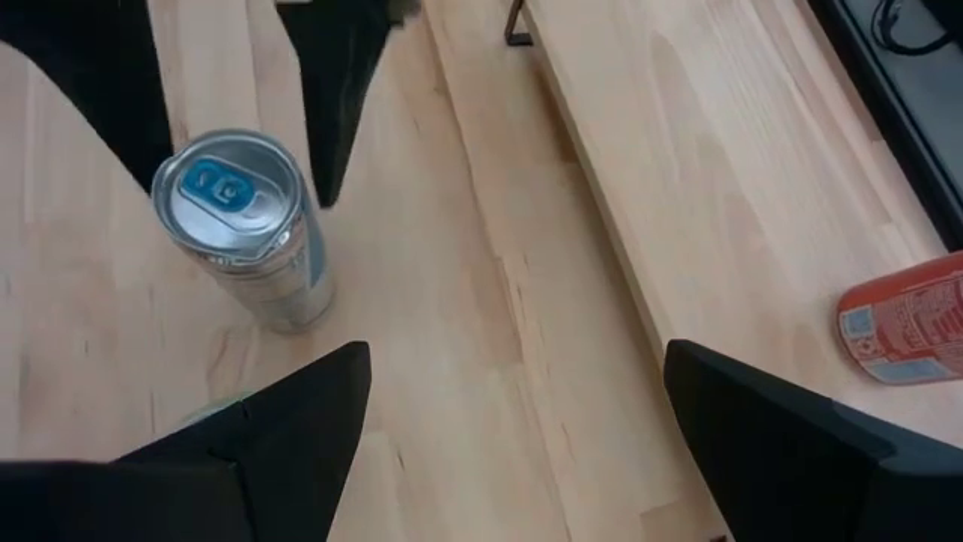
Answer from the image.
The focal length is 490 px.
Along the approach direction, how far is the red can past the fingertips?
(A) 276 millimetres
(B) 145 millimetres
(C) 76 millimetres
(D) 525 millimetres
B
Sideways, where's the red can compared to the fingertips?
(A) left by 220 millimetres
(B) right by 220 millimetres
B
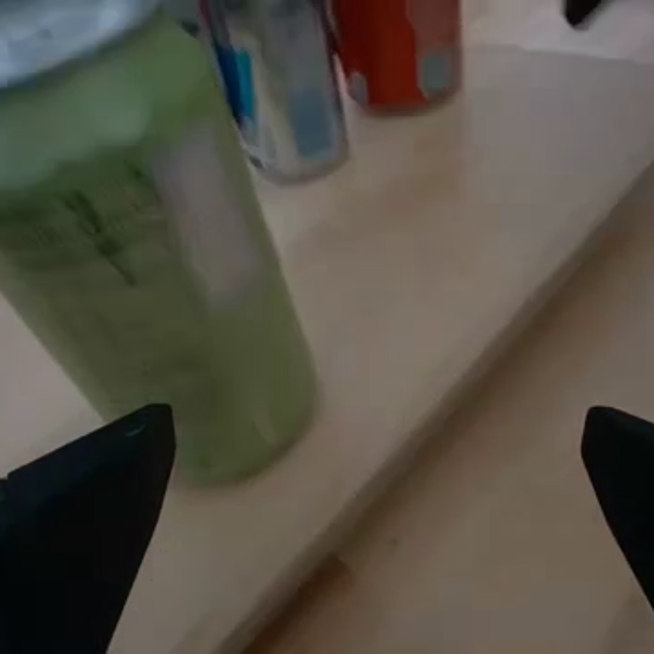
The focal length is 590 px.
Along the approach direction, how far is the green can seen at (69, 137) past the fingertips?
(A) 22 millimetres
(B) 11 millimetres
A
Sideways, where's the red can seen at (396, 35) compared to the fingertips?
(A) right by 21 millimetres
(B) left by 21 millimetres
A
